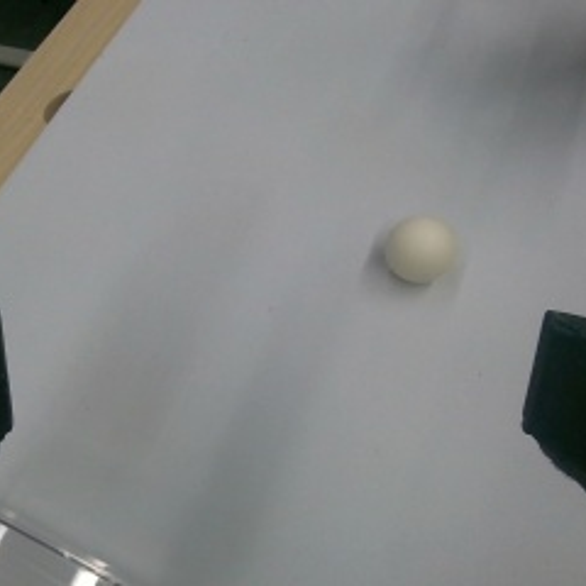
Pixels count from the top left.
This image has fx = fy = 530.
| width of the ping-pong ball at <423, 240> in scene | 4.0 cm. |
